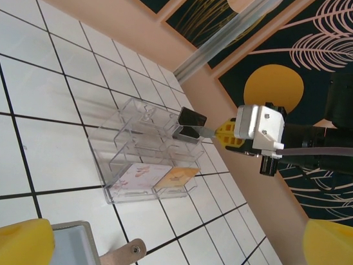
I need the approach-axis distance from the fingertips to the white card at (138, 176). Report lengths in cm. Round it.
22
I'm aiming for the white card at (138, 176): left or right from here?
left
